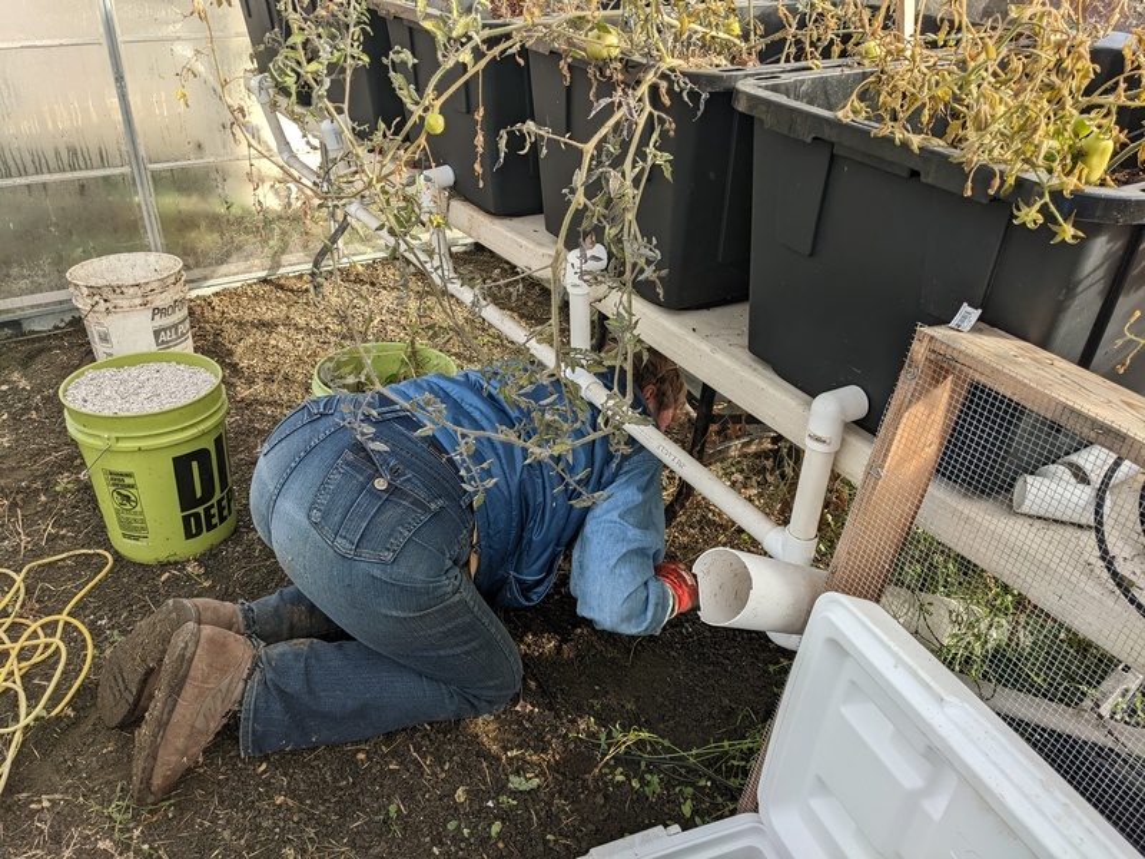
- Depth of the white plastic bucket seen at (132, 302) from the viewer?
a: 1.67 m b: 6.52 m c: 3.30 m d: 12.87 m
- c
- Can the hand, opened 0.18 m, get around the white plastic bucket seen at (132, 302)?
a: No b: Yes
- a
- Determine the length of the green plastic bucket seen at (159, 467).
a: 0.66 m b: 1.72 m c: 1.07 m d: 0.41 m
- d
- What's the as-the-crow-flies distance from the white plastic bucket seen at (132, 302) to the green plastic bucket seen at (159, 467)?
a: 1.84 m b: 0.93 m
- b
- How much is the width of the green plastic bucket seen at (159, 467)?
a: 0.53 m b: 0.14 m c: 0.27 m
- c
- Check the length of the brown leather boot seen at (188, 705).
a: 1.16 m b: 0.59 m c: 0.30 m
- c
